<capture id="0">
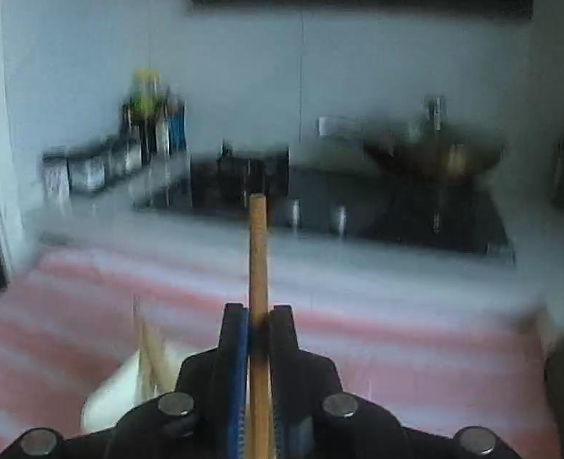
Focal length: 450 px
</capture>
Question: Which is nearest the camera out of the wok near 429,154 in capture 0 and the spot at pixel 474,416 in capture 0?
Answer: the spot at pixel 474,416 in capture 0

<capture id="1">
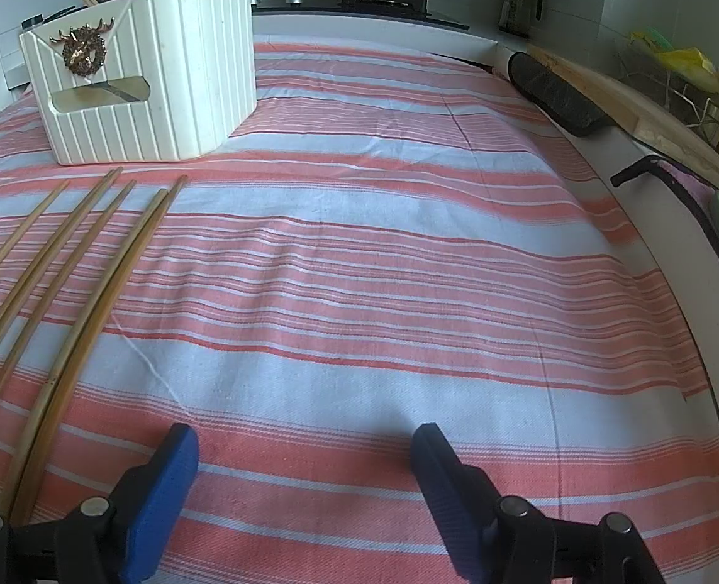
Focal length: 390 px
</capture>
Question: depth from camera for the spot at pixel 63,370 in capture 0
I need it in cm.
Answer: 52.0 cm

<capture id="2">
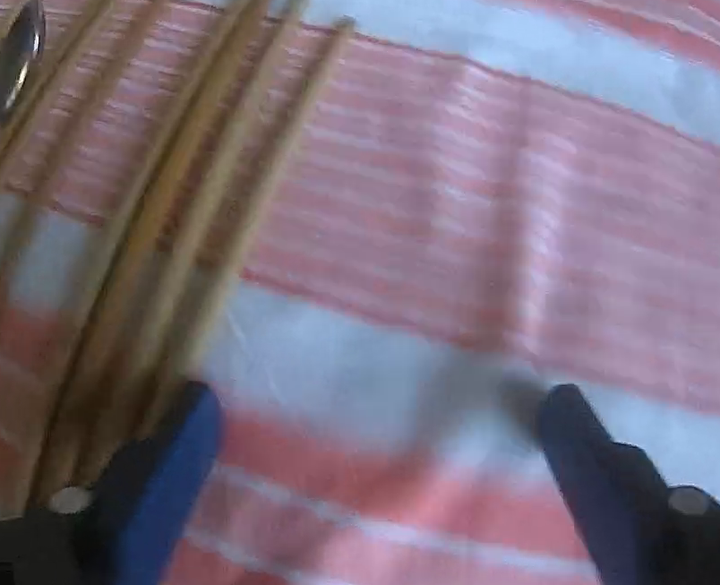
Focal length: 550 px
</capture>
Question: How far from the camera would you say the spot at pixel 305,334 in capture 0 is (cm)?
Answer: 61.7 cm

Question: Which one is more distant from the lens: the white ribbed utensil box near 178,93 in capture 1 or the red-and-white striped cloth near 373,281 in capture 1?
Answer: the white ribbed utensil box

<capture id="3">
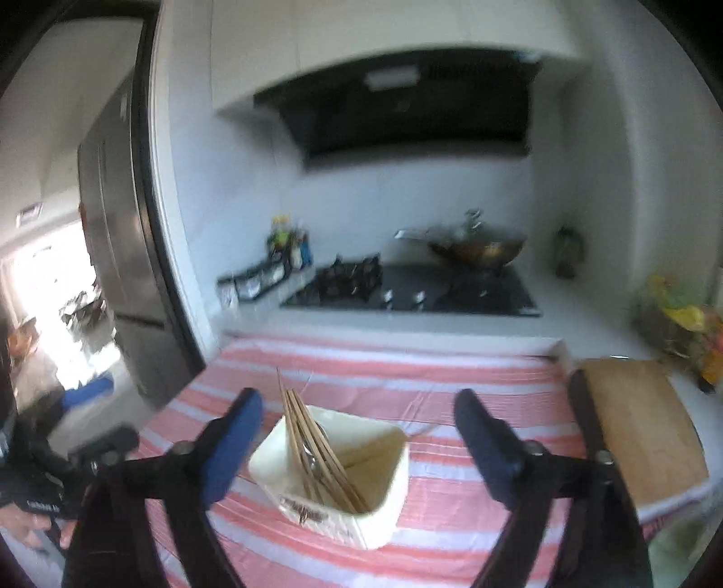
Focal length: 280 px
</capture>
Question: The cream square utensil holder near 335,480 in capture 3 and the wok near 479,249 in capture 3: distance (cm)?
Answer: 62.9 cm

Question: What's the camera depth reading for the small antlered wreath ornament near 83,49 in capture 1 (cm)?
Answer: 16.6 cm

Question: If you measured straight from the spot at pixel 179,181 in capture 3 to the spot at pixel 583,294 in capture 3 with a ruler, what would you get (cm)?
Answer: 133.6 cm

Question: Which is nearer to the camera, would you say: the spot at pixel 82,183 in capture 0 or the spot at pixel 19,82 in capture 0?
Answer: the spot at pixel 19,82 in capture 0

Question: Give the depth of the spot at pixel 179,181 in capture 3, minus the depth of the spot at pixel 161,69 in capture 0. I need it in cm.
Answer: -59.4 cm

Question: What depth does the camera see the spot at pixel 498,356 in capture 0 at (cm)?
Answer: 55.9 cm

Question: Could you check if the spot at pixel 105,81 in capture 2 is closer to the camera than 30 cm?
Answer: yep

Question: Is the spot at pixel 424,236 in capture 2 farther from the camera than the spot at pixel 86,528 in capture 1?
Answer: yep

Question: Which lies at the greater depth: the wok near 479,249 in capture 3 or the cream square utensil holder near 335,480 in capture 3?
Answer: the wok

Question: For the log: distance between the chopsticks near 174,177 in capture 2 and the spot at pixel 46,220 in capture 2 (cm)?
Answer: 4.1 cm

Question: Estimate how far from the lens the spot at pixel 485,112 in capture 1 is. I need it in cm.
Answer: 34.0 cm

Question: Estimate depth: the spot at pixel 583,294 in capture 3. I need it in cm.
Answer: 67.4 cm

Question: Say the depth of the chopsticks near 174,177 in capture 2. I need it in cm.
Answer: 14.0 cm

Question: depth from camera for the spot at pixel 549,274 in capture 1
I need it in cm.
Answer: 18.5 cm

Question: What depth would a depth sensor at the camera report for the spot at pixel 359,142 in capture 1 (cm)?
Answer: 26.2 cm

